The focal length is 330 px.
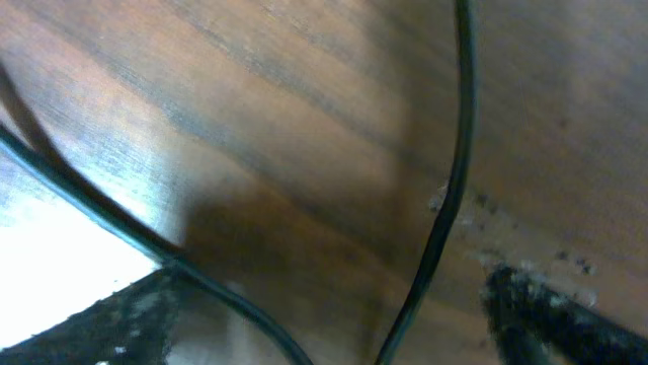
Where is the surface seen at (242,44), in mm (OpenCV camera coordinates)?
(-22, -39, 94)

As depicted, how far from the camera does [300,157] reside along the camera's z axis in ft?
0.329

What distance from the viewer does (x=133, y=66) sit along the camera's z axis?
89mm

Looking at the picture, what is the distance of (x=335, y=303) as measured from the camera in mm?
108

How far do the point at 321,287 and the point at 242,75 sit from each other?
70 millimetres

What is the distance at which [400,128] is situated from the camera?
0.106m

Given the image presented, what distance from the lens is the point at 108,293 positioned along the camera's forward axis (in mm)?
94

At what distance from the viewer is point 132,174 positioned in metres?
0.092

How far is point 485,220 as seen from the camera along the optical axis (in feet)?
0.378

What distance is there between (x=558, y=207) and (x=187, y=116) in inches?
5.19

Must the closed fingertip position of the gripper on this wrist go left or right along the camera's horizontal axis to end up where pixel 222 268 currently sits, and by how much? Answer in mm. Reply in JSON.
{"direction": "left", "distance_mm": 30}

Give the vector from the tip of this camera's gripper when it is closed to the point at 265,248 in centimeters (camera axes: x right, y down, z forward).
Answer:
(-1.7, -1.4, 0.7)

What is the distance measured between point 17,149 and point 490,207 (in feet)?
0.469

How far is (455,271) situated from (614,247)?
0.228 ft

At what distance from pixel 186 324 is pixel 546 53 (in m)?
0.148

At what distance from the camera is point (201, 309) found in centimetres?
9.9

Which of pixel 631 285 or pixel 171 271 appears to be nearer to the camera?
pixel 171 271

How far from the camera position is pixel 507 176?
4.53 inches

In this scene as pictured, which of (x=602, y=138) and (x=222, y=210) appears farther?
(x=602, y=138)

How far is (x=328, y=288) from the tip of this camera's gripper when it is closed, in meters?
0.012

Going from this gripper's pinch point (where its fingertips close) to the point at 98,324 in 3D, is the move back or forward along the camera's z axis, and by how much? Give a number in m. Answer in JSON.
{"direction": "back", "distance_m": 0.032}

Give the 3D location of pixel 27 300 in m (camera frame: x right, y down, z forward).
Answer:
(-0.081, 0.033, 0.090)

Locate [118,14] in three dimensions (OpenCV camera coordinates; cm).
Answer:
(-5.4, -4.4, 8.7)

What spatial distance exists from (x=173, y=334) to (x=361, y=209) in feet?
0.225

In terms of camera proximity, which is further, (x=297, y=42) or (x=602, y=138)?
(x=602, y=138)
